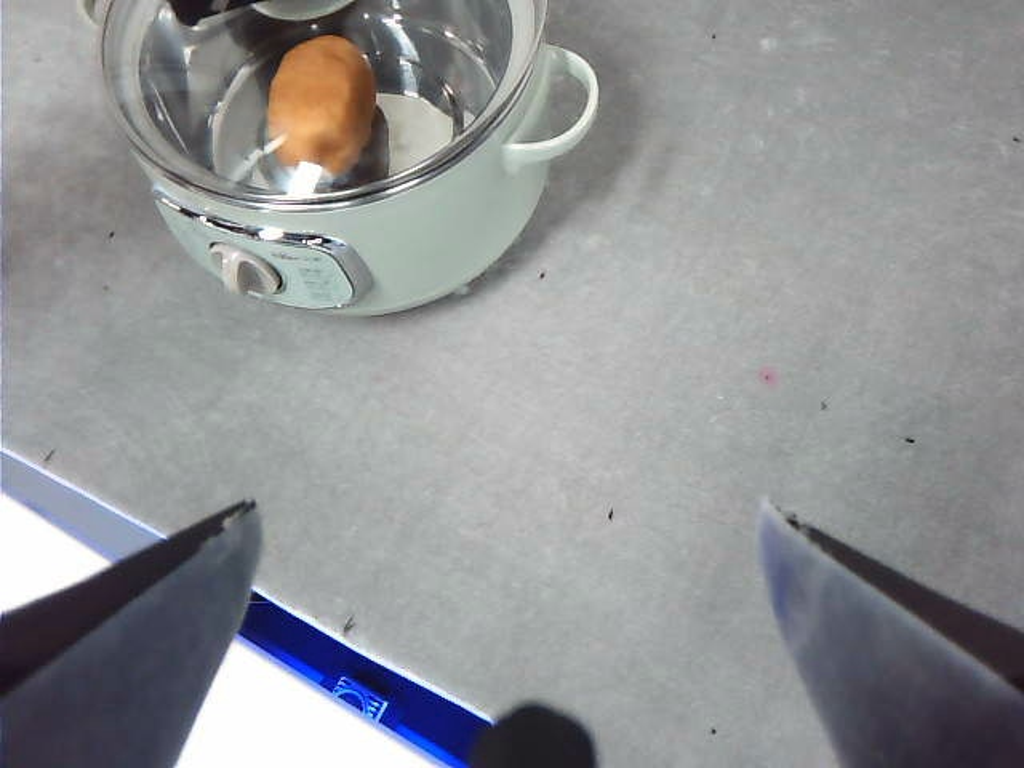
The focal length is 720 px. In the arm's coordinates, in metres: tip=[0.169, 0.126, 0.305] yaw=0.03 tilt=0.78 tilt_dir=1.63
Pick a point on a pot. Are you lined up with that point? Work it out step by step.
Pot: pixel (402, 224)
Where the gripper would land, going straight down: (530, 635)
Gap right in the image ≈ -0.068 m
Gap up in the image ≈ 0.194 m
Image right, in the arm's axes = (cos(yaw), sin(yaw)) = (cos(0.03), sin(0.03)) = (1.000, 0.030)
Image up, in the arm's axes = (-sin(yaw), cos(yaw)) = (-0.030, 1.000)
Move = gap right * image right + gap up * image up = -0.068 * (1.000, 0.030) + 0.194 * (-0.030, 1.000) = (-0.074, 0.192) m
Target = tip + move = (0.169, 0.126) + (-0.074, 0.192) = (0.095, 0.318) m
Length of the move = sqrt((-0.074)^2 + 0.192^2) = 0.206 m
Lined up (within 0.02 m)? 0.206 >= 0.02, so no
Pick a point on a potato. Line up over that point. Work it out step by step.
Potato: pixel (322, 100)
Where the gripper would land, going straight down: (530, 635)
Gap right in the image ≈ -0.119 m
Gap up in the image ≈ 0.275 m
Image right, in the arm's axes = (cos(yaw), sin(yaw)) = (cos(0.03), sin(0.03)) = (1.000, 0.030)
Image up, in the arm's axes = (-sin(yaw), cos(yaw)) = (-0.030, 1.000)
Move = gap right * image right + gap up * image up = -0.119 * (1.000, 0.030) + 0.275 * (-0.030, 1.000) = (-0.127, 0.271) m
Target = tip + move = (0.169, 0.126) + (-0.127, 0.271) = (0.042, 0.397) m
Length of the move = sqrt((-0.127)^2 + 0.271^2) = 0.299 m
Lined up before moving (within 0.02 m)? 0.299 >= 0.02, so no
